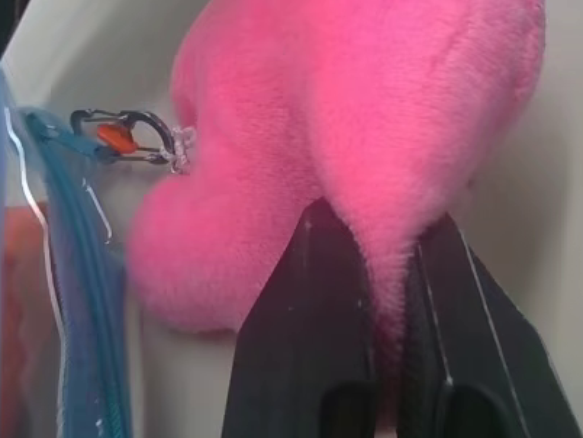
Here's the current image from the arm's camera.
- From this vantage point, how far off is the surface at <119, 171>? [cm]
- 14.9 centimetres from the camera.
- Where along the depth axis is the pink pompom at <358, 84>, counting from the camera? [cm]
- Estimated at 7.8 centimetres.
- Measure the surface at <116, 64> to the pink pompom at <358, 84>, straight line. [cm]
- roughly 12.9 centimetres
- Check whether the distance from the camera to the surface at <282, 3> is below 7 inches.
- yes
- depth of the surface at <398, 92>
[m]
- Close to 0.074 metres.
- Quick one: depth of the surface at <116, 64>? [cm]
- It's roughly 18.4 centimetres from the lens.
